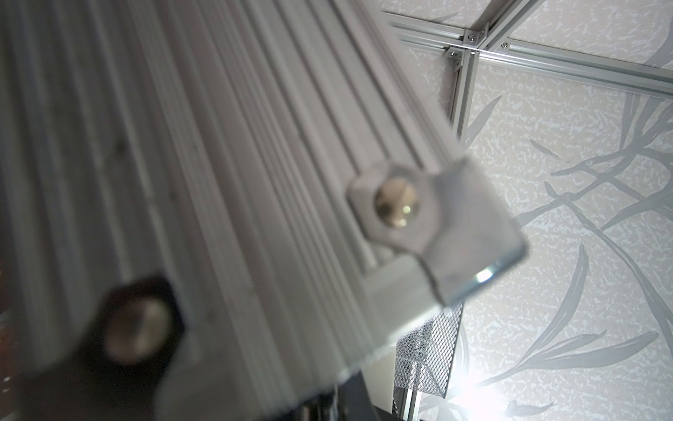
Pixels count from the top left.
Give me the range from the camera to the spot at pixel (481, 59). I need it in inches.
Approximately 19.0 in.
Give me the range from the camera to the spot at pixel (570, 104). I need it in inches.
Approximately 19.5 in.
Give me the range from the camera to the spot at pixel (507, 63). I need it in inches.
Approximately 18.8 in.
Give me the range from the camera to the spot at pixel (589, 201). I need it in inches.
Approximately 19.8 in.
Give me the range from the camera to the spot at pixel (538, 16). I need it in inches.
Approximately 15.9 in.
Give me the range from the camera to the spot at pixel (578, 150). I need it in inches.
Approximately 19.6 in.
